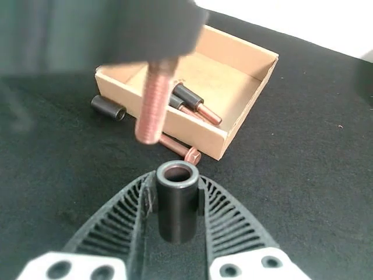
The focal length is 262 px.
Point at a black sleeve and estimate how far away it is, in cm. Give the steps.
Position in the image: (177, 204)
Edges: (178, 160), (178, 243)
Span in pixels = 243 - 160 = 83 px
Physical span ≈ 4.1 cm
Depth = focal length · physical span / span in pixels = 262 · 4.1 / 83 = 12.9 cm
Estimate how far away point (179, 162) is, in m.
0.127
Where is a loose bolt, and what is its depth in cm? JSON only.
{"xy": [179, 149], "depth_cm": 26.5}
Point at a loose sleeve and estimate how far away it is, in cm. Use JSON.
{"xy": [108, 108], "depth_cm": 28.3}
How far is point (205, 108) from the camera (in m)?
0.299
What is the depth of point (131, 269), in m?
0.078
